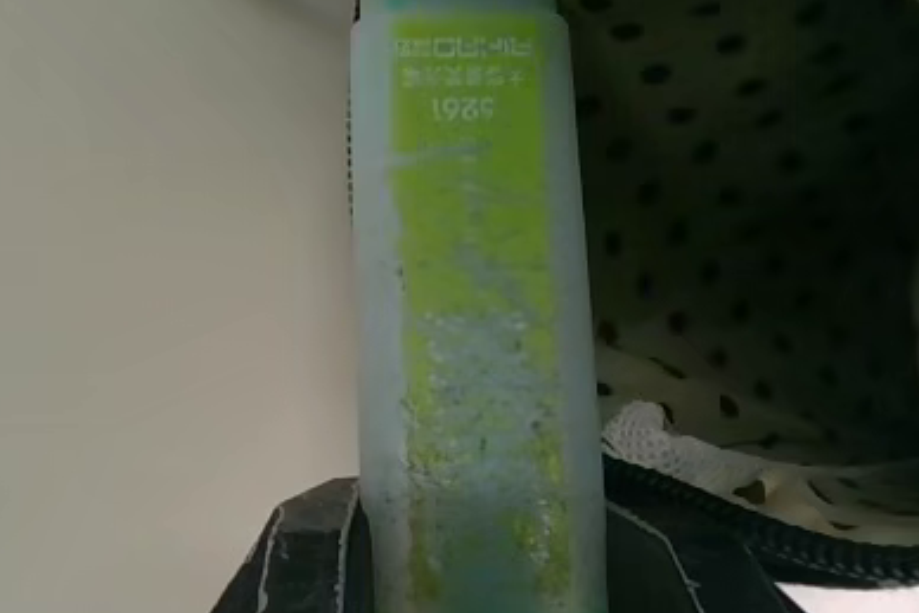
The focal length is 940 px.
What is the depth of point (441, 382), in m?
0.09
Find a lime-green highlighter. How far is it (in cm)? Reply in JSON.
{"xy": [477, 365], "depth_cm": 8.7}
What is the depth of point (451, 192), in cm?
9.1
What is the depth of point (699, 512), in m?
0.08
